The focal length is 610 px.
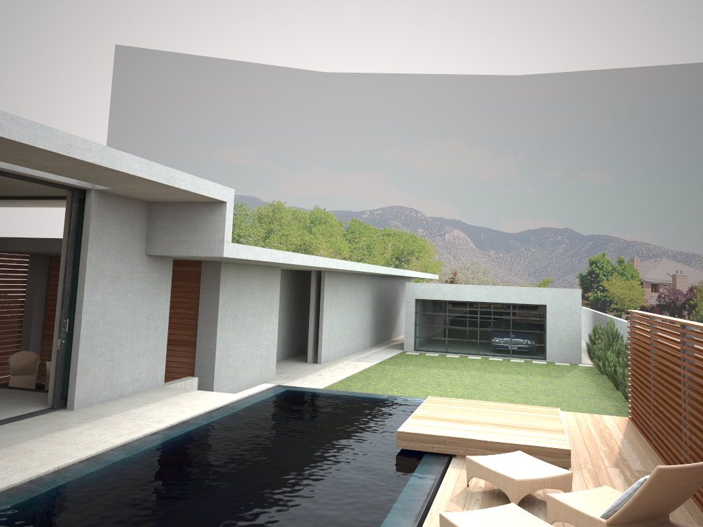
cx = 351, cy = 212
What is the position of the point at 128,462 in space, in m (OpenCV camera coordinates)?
(-2.41, 2.70, 6.55)

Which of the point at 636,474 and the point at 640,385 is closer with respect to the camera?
the point at 636,474

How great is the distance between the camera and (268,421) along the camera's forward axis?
8666mm

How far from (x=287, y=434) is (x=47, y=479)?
301cm

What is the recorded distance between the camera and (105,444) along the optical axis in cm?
717

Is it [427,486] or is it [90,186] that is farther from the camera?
[90,186]

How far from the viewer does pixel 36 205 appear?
11922 millimetres

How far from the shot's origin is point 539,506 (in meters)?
5.70

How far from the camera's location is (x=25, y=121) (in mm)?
6074

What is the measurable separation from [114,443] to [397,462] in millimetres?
3352

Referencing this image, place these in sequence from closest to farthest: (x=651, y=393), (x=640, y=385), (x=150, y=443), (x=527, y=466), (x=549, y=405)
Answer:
(x=527, y=466)
(x=150, y=443)
(x=651, y=393)
(x=640, y=385)
(x=549, y=405)

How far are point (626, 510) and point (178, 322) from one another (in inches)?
423

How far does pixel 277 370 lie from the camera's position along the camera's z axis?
17535mm

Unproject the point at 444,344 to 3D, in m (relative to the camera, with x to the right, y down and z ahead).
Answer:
(3.75, 5.33, 24.44)

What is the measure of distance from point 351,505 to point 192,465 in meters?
1.98

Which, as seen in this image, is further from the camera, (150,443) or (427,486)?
(150,443)

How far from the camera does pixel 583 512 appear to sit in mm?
4794

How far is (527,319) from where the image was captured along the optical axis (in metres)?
23.7

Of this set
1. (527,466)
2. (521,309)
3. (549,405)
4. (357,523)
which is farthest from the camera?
(521,309)

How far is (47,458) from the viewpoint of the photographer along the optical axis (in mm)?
6563

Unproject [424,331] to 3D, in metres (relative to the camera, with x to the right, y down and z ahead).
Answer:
(2.98, 4.83, 24.72)

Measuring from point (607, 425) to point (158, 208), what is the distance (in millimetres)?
8056

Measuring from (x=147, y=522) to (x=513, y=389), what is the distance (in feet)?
41.8
